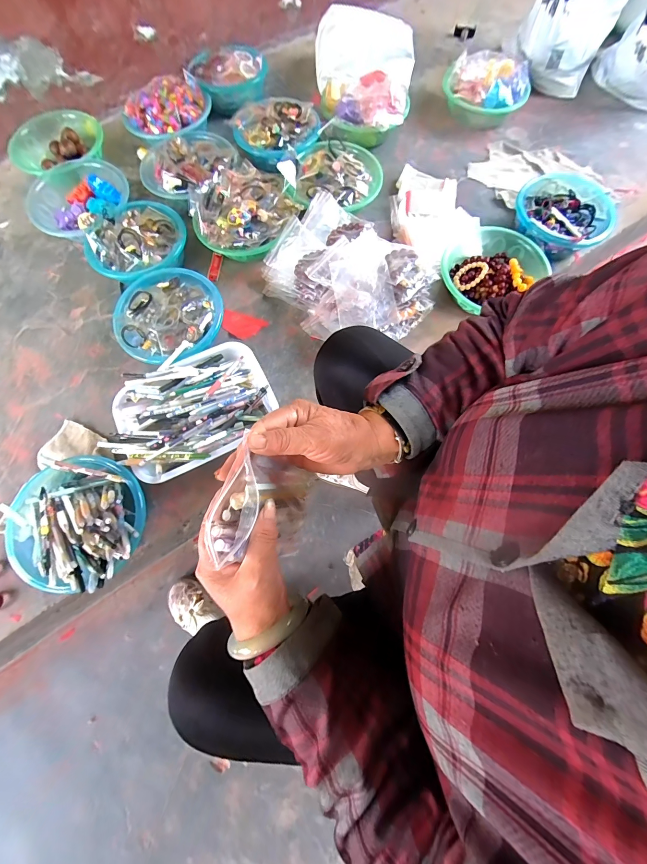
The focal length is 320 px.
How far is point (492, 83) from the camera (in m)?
0.855
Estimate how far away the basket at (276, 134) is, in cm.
84.3
